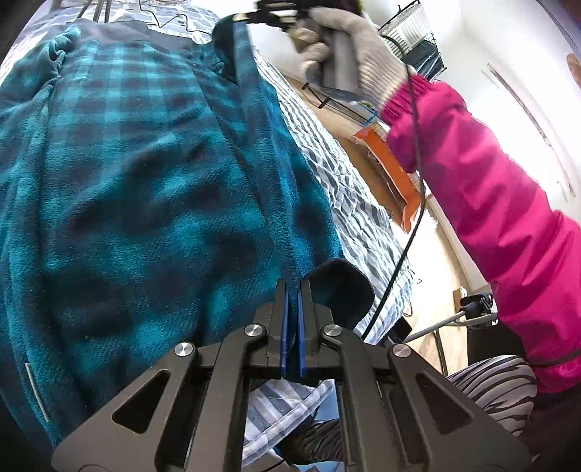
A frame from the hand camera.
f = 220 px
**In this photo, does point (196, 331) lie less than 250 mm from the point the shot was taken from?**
yes

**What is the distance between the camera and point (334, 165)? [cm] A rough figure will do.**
Close to 38 cm.

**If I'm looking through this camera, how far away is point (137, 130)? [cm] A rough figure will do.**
Approximately 16 cm.

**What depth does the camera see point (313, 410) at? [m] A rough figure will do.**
Somewhere near 0.13 m.

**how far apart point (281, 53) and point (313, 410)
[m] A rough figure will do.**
Around 2.33 m, point to point.

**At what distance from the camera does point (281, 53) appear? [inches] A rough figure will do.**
That's 63 in.

